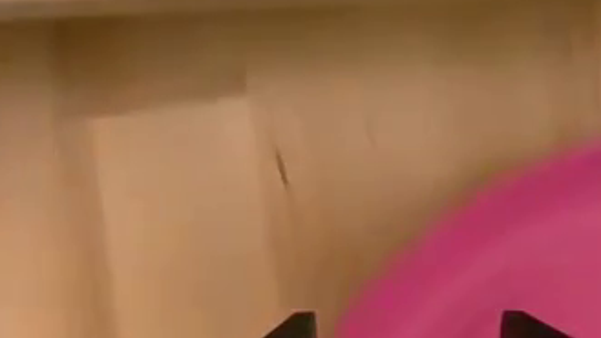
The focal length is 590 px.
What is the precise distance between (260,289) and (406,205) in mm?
43

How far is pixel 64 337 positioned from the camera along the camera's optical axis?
14.9 centimetres

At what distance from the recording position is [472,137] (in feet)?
0.500

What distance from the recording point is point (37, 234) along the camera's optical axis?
0.151 meters

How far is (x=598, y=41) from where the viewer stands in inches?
6.06

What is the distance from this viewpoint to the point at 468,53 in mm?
154

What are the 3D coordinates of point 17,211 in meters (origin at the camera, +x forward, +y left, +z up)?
(0.152, 0.069, -0.011)

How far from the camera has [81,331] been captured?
149mm

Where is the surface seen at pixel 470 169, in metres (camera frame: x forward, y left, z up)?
(0.152, -0.045, 0.000)

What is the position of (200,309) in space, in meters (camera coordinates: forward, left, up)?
(0.149, 0.025, -0.036)

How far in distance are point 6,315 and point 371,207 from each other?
9.4 centimetres

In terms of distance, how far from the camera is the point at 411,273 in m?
0.143

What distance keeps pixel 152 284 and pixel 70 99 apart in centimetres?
5.0

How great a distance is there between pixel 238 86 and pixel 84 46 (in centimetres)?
3.9

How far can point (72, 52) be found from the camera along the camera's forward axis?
0.155 meters

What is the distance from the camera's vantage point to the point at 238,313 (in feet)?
0.489

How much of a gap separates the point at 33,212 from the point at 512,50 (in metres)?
0.128

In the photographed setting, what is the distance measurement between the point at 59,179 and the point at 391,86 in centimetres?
8.6
